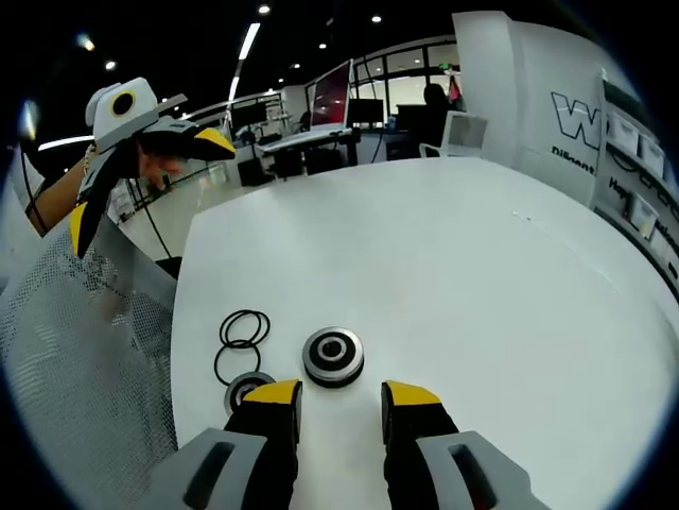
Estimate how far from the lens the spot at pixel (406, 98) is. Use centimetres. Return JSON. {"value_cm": 264.8}
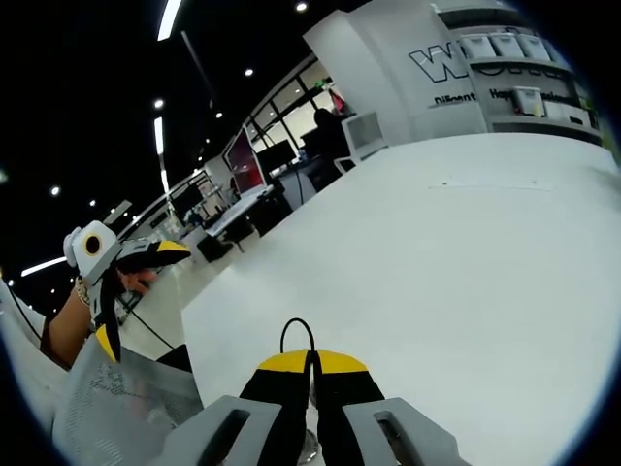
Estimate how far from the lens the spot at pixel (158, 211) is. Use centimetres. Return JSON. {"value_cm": 392.8}
